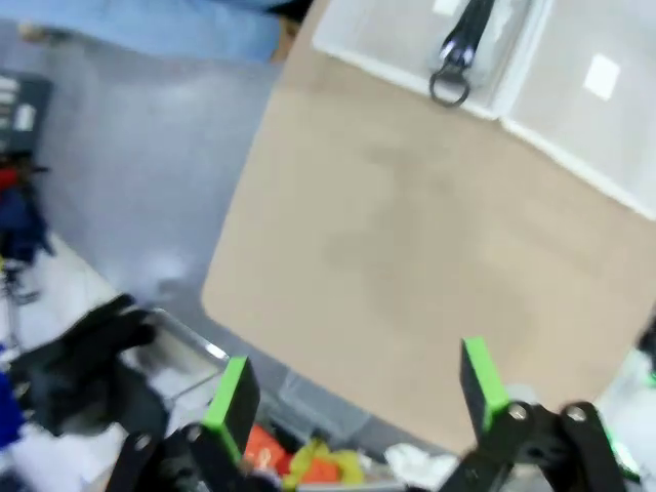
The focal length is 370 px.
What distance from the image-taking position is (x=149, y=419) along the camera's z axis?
4.708 feet

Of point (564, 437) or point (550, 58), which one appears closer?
point (564, 437)

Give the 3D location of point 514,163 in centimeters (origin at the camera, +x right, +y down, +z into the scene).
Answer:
(21.7, -10.5, 39.5)

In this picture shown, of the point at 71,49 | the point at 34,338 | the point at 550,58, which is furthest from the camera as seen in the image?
the point at 34,338

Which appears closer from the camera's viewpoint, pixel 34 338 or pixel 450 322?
pixel 450 322

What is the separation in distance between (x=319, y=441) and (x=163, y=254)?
1146 mm

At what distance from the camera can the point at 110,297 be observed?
1877mm

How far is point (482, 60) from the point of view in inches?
14.88

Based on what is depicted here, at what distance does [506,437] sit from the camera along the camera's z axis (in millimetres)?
84

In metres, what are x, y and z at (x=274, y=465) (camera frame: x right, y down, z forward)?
(-0.250, 0.953, 1.462)

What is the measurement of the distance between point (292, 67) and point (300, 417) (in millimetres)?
1507

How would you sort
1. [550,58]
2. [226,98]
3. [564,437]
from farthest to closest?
[226,98] > [550,58] > [564,437]

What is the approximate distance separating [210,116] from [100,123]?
2.569ft

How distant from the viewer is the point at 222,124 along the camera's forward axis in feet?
4.90

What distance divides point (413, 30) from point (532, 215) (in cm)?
26.8

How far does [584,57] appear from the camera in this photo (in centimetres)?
33.4

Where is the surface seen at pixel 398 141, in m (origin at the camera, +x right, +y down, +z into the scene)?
(0.082, -0.133, 0.432)

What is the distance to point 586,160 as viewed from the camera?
0.36m

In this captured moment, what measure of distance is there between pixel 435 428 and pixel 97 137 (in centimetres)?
210.8

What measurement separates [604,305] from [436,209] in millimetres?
262

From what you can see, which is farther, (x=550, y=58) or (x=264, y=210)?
(x=264, y=210)

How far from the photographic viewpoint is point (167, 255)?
1.70 meters

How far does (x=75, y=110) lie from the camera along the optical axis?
5.769 feet
